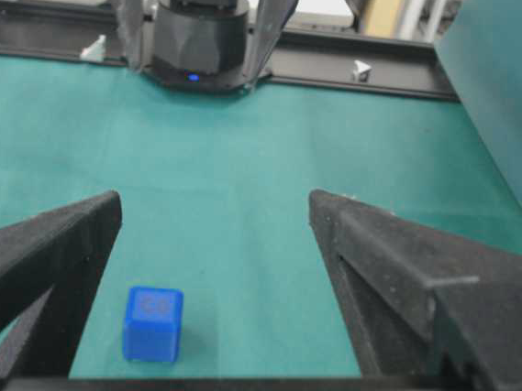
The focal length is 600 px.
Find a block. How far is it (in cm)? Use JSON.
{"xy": [153, 322], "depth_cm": 40.1}
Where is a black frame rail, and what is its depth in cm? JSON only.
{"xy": [375, 65], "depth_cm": 84.2}
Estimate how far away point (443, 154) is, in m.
0.694
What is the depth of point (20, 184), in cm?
55.2
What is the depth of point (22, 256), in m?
0.100
